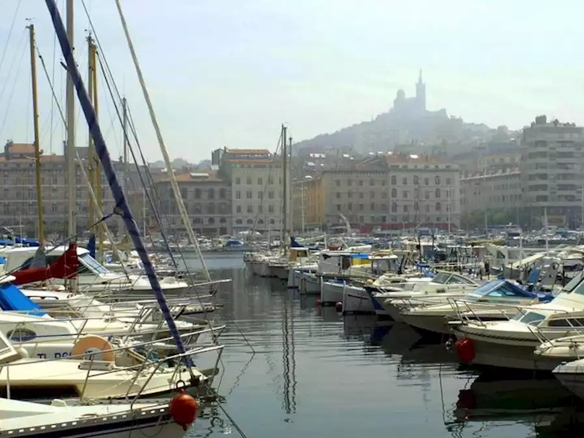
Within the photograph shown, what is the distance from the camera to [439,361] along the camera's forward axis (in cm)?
2531

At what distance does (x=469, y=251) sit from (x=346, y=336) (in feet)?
101

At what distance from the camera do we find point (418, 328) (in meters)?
30.8

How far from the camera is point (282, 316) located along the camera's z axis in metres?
38.9

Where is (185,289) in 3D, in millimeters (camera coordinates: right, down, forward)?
(-4356, 2875, 38761)

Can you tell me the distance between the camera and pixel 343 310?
38.7 metres

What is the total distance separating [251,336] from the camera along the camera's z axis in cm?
3207

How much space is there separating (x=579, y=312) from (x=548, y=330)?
0.85m

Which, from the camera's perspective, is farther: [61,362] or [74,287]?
[74,287]

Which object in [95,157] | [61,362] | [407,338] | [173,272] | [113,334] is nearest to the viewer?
[61,362]

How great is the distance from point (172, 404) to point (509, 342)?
38.4ft

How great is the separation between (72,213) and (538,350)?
16514 mm

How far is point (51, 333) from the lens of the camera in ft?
65.4

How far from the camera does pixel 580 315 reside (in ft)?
70.0

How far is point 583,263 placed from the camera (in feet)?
134

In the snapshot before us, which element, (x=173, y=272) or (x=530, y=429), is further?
(x=173, y=272)

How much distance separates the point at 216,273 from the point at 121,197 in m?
63.8

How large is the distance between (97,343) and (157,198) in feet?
53.9

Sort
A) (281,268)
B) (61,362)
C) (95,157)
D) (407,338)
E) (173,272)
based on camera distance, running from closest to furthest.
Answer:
(61,362) < (407,338) < (95,157) < (173,272) < (281,268)

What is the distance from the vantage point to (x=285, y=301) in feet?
153

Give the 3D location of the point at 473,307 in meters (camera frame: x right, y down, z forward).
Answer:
(5.40, 2.63, 27.95)

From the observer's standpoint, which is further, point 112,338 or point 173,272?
point 173,272

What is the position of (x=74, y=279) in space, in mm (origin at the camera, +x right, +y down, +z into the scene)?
(-7087, 1976, 31037)
